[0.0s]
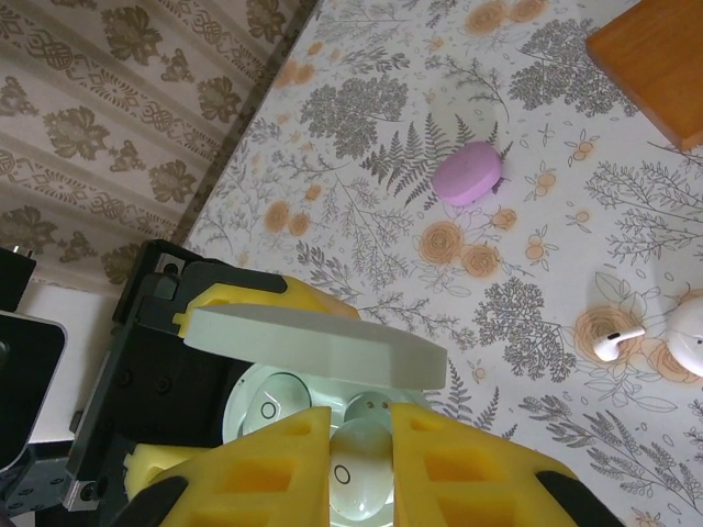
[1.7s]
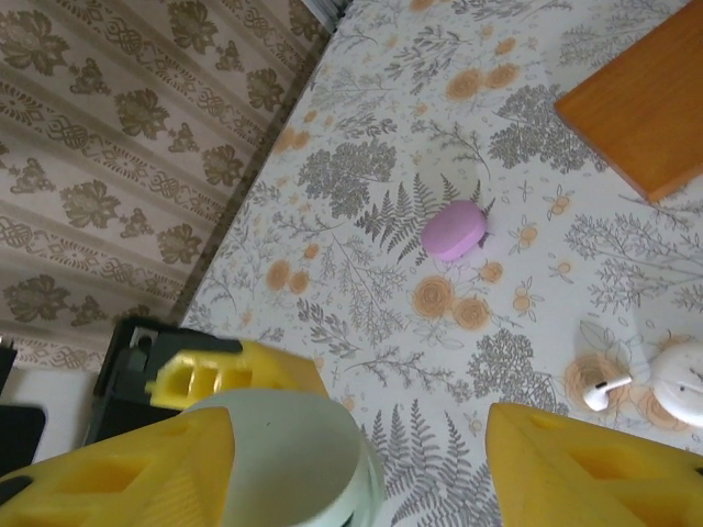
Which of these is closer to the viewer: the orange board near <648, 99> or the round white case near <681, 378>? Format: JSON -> {"answer": "round white case"}
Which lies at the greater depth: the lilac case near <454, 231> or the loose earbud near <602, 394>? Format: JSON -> {"answer": "lilac case"}
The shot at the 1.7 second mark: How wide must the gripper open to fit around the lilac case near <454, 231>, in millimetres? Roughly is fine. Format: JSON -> {"answer_mm": 60}
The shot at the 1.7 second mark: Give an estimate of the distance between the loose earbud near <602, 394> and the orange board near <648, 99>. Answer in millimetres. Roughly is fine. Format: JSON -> {"answer_mm": 225}
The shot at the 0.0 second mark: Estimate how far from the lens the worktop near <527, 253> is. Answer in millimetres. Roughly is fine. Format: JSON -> {"answer_mm": 335}
